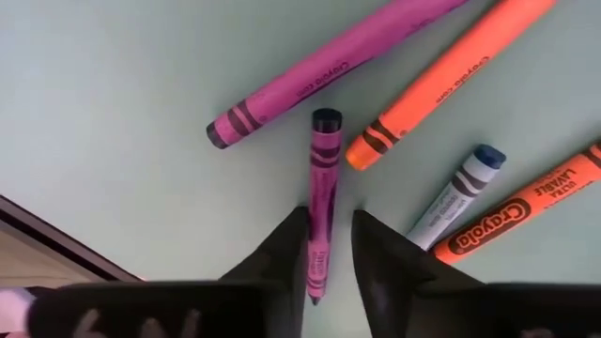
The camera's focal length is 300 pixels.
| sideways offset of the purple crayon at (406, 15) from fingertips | right 0.5 in |
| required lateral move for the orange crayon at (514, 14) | right |
